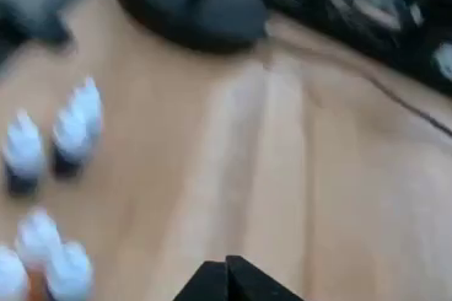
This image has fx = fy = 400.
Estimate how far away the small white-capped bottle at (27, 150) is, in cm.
18.0
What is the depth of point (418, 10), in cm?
46.0
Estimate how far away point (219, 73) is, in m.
0.354
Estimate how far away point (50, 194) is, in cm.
22.0
